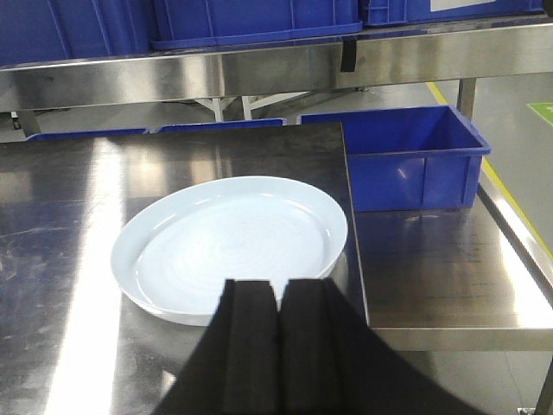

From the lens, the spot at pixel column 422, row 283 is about 869 mm away.
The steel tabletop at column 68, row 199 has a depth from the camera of 456 mm.
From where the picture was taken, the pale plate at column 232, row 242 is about 355 mm away.
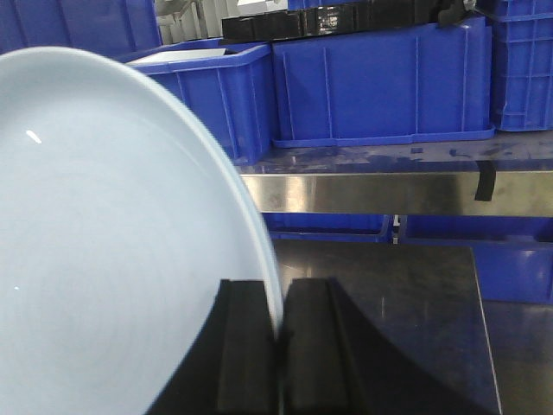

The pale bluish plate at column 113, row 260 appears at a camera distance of 155 mm.
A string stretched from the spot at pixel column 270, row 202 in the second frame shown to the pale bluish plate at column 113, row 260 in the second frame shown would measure 451 mm.
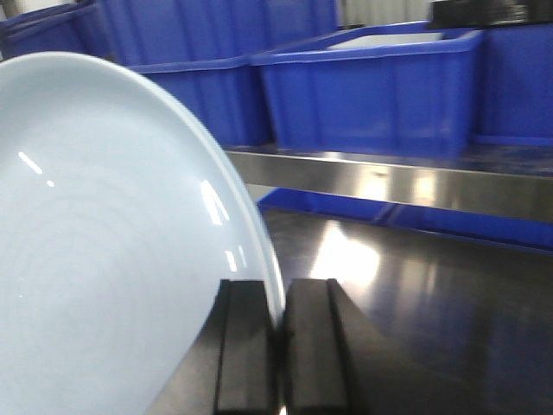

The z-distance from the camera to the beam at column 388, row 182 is 606 mm.
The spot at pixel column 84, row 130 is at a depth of 157 mm.
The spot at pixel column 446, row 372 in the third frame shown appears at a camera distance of 418 mm.
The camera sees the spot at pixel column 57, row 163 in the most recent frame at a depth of 162 mm.
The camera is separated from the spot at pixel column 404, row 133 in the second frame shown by 681 mm.
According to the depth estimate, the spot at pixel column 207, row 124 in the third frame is 775 mm from the camera.
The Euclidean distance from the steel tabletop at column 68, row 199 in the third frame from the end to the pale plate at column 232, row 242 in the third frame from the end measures 213 mm.
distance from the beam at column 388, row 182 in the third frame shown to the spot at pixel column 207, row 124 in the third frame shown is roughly 347 mm
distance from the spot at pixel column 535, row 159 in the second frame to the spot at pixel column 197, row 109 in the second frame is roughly 461 mm
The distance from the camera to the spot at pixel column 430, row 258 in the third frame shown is 593 mm.
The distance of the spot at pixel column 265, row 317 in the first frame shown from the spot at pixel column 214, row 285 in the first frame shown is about 225 mm.
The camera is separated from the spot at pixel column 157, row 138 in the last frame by 148 mm.
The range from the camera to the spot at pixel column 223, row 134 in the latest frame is 771 mm.
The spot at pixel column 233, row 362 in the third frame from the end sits 82 mm from the camera.
